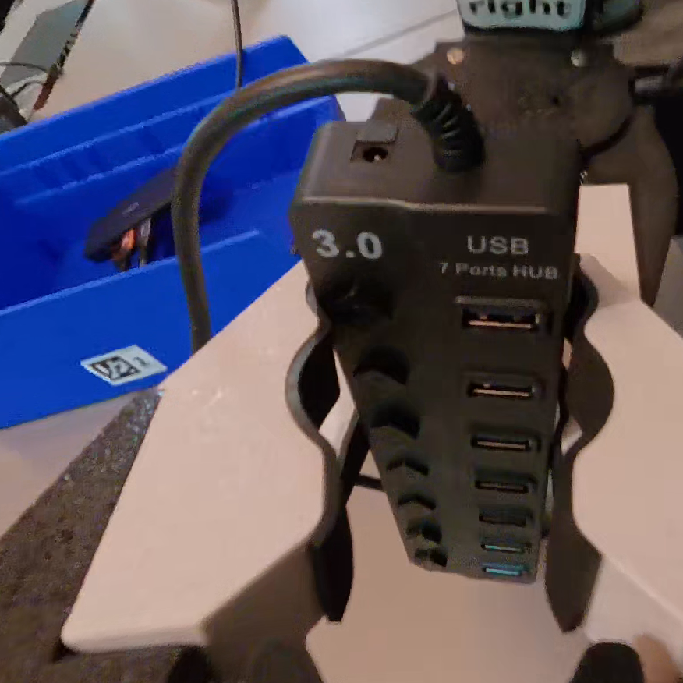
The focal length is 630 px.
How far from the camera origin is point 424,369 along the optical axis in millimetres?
121

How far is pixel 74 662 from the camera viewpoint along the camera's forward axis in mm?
67

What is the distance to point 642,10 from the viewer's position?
170.1 cm

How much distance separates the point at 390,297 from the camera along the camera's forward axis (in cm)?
10.9

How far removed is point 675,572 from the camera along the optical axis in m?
0.063

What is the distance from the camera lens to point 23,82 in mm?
937

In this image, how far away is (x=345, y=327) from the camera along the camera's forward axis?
11.9 centimetres

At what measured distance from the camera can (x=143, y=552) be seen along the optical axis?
76mm
